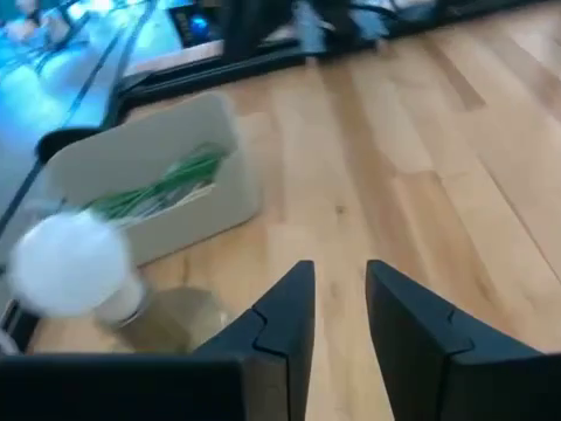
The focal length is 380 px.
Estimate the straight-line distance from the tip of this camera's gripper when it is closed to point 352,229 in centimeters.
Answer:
23.9

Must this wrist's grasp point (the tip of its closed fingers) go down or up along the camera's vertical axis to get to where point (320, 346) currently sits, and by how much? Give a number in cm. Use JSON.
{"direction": "down", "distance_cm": 8.1}

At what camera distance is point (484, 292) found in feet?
0.89

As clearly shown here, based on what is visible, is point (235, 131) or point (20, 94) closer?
point (235, 131)

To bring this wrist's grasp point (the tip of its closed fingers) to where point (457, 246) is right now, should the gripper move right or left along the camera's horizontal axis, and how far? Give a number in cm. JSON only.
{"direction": "right", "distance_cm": 12.8}

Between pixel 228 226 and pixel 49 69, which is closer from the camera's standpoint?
pixel 228 226

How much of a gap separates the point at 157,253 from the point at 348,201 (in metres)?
0.19

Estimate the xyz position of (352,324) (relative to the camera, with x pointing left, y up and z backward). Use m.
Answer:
(-0.055, -0.086, -0.282)

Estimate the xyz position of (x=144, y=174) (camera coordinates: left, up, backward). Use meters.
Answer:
(0.156, 0.041, -0.448)

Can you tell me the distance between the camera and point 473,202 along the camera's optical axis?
32.6 cm

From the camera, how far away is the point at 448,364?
0.183 ft

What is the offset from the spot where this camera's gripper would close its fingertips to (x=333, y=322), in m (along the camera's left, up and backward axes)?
(-0.023, -0.066, -0.179)

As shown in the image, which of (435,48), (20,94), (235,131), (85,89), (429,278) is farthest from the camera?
(20,94)

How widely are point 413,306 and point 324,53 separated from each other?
0.56 m

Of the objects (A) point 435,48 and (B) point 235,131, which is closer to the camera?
(B) point 235,131

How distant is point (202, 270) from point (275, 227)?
7.9 cm

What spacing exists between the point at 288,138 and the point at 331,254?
0.19 metres

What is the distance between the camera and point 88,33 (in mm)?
3416

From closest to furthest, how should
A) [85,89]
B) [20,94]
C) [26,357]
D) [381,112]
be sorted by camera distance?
1. [26,357]
2. [381,112]
3. [85,89]
4. [20,94]

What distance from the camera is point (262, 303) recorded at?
0.08 meters

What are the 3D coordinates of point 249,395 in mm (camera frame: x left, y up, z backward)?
(3, -18, -37)

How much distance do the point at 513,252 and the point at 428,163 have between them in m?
0.12

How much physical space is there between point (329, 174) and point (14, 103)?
3.49 metres

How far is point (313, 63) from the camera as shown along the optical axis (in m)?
0.57

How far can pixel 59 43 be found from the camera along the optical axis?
11.092 ft

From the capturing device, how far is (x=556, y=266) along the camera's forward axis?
0.27 metres

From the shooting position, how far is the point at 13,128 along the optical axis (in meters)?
2.77
